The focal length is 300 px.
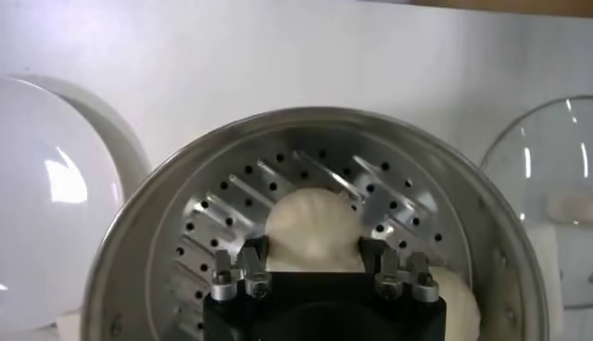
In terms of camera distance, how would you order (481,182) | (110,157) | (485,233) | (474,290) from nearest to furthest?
(481,182), (485,233), (474,290), (110,157)

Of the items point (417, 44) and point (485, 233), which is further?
point (417, 44)

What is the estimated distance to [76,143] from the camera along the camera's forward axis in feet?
1.235

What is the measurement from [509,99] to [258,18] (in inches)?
13.66

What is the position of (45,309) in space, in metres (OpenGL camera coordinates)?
(-0.336, -0.181, -0.398)

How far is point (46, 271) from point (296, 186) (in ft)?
1.257

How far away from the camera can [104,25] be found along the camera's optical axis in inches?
14.92

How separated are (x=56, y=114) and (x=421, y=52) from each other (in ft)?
1.526

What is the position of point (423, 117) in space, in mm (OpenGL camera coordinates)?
(164, 72, -401)

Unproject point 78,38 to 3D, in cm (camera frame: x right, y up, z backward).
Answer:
(-28.0, 16.8, -38.0)

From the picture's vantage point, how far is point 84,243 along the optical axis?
0.393 meters

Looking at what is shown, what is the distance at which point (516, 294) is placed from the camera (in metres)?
0.205

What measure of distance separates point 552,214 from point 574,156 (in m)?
0.097

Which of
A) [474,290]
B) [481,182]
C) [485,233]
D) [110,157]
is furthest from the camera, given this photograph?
[110,157]

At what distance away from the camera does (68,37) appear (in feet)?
1.244

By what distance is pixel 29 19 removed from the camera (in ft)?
1.234

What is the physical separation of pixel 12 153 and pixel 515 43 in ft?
2.197

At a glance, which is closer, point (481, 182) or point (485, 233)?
point (481, 182)

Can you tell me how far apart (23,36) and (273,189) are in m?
0.392

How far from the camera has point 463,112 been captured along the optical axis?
1.318 feet

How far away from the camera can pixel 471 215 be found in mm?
236

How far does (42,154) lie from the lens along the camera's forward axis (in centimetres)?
38.5

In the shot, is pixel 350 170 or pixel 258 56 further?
pixel 258 56
